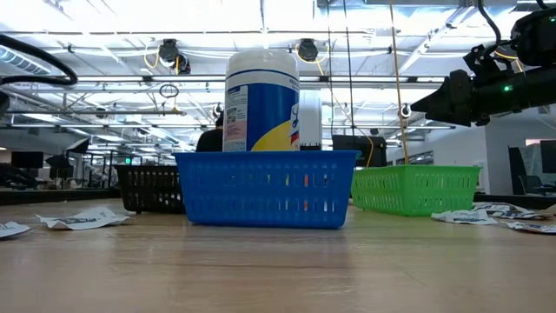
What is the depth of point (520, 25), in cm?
43.1
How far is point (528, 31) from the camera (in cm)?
42.0
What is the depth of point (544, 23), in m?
0.407
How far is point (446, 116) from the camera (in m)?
0.549
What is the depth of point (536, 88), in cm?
41.0
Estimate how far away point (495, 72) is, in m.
0.445
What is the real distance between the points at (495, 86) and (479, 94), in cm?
2.2
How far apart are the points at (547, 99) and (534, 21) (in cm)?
11.6
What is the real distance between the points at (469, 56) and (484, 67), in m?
0.029
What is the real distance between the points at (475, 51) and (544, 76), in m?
0.097
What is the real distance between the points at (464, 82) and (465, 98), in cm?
2.5
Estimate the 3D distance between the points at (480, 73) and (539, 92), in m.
0.081
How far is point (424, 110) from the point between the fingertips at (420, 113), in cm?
5.4
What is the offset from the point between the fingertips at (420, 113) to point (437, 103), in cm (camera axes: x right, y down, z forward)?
-0.5, -0.6, -6.8
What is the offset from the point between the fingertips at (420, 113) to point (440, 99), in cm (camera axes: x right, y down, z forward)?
-0.1, -1.2, -7.1
